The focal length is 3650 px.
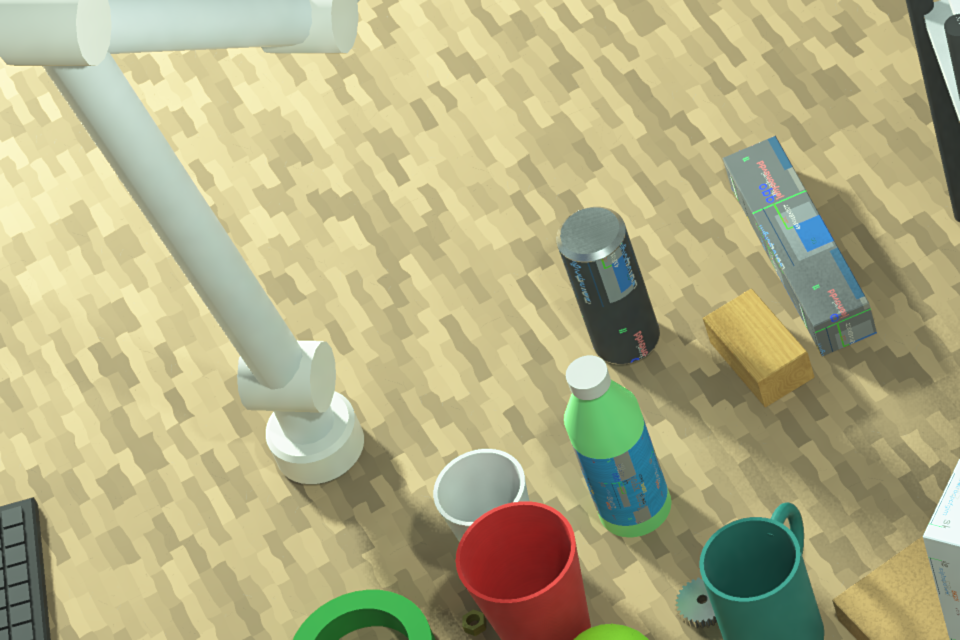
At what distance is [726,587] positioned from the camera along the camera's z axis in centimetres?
259.7

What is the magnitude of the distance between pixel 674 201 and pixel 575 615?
43.3 cm

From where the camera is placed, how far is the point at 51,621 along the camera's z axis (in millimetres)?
2781

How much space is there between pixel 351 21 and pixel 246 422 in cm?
40.5

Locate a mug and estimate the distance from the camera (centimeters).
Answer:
[761,579], 261.3 centimeters

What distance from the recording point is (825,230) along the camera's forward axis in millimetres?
2786

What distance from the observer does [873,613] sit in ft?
8.43

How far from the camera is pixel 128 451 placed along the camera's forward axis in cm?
286.9

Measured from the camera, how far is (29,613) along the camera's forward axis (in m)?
2.77

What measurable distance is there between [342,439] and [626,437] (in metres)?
0.27

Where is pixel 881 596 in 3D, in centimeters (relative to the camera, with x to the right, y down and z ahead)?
(28.4, 19.5, 257.7)

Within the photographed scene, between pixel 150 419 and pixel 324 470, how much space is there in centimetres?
17.6

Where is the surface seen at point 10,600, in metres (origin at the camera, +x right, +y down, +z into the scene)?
(-0.358, 0.214, 2.782)

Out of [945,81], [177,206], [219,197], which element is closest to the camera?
[177,206]

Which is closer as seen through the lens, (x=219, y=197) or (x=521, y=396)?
(x=521, y=396)

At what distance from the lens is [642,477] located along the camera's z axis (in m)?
2.65

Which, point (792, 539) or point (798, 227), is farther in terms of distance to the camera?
point (798, 227)

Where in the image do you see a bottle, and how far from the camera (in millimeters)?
[614, 451], 2617 millimeters

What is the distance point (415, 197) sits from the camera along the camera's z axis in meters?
2.96
